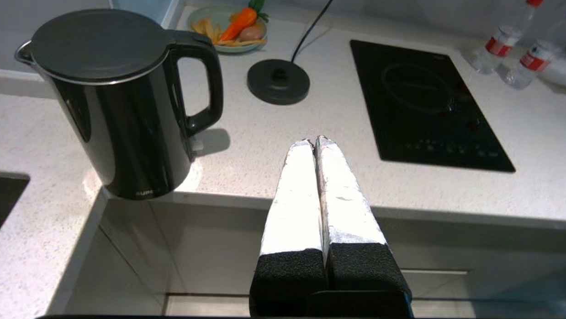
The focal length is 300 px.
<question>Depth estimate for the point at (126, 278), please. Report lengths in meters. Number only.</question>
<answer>0.649</answer>
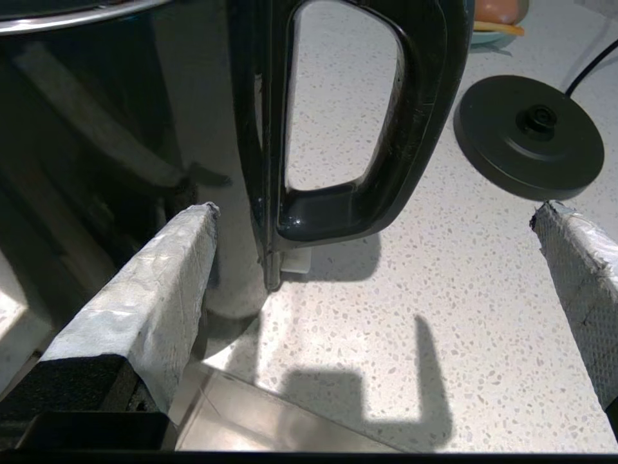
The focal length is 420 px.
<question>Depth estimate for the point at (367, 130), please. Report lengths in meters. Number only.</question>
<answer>0.363</answer>
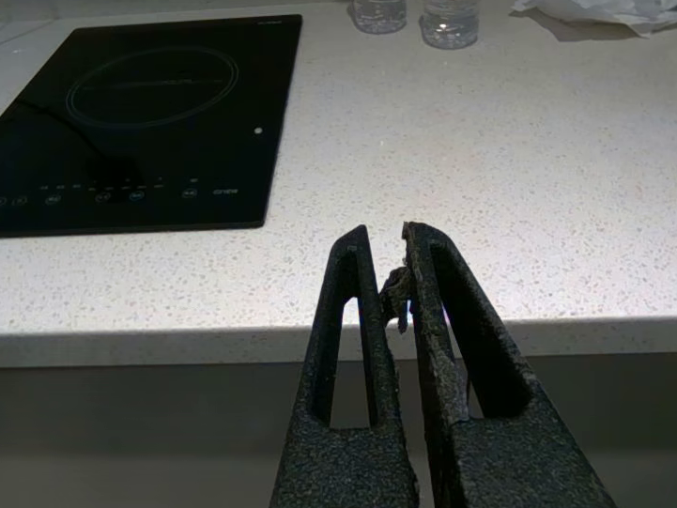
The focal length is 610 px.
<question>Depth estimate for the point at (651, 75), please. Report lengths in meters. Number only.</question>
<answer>0.633</answer>
